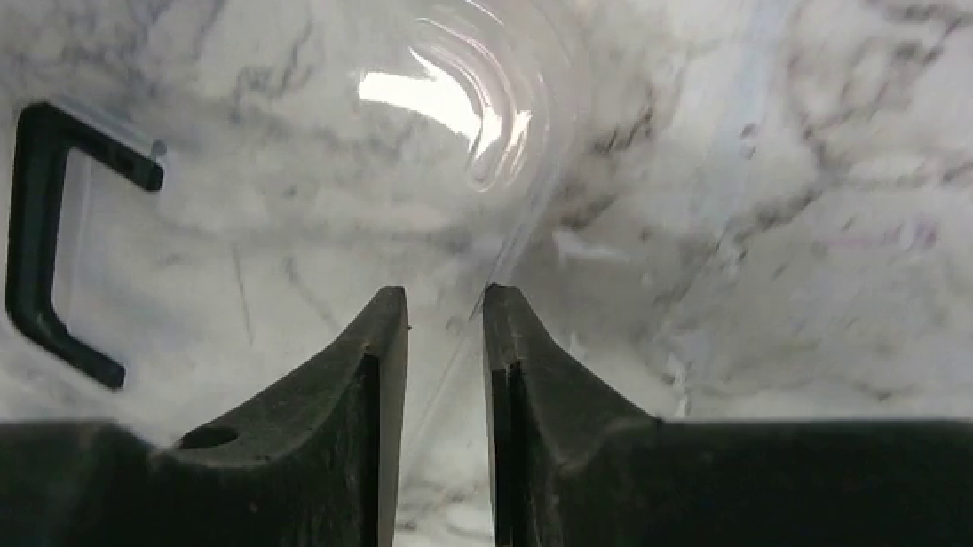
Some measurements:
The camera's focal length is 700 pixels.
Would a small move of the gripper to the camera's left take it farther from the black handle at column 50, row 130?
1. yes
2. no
2
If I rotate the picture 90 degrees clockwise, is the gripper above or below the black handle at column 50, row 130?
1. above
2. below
2
